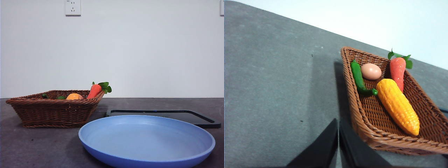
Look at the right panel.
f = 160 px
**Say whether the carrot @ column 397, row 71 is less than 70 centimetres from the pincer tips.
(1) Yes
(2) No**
(1)

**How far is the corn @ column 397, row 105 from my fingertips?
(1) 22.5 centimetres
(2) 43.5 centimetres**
(1)

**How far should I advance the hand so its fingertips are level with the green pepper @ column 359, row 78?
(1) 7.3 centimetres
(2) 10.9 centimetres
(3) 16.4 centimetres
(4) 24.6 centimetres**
(4)

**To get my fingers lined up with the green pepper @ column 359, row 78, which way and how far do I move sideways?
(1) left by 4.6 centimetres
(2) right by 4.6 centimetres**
(2)

